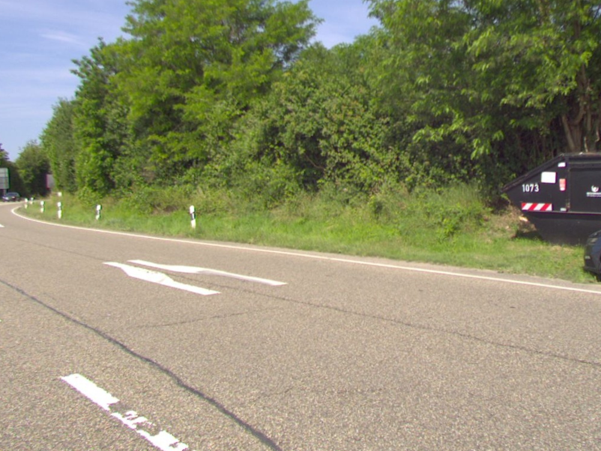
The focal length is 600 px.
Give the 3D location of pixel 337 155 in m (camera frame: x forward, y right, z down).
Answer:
(19.53, 1.21, -2.23)

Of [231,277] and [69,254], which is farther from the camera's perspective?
[69,254]

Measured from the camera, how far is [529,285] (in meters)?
9.10

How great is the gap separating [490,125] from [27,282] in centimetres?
1133

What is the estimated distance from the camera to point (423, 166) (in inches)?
690

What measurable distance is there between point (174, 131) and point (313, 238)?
16211 mm

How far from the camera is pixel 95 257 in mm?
15140

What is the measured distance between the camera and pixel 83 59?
3597 cm

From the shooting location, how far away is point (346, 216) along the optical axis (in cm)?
1847

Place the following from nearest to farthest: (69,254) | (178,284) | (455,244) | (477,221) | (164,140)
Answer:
(178,284), (455,244), (477,221), (69,254), (164,140)

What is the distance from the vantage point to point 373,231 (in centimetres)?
1651

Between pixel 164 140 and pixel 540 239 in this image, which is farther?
pixel 164 140

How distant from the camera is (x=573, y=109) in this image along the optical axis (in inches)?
624

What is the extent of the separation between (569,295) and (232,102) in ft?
69.8

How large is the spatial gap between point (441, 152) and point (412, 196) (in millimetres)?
1539

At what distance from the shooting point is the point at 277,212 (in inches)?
878

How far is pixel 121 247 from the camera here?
17.8 meters

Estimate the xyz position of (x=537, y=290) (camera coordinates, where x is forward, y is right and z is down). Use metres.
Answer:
(8.69, 3.51, 0.94)

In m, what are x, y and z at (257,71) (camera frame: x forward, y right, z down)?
(27.69, -1.98, -6.95)

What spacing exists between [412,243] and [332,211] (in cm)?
460

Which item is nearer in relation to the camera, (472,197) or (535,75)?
(535,75)

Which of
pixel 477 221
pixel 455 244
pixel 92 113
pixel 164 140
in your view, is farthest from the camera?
pixel 92 113

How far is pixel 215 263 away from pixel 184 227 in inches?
342
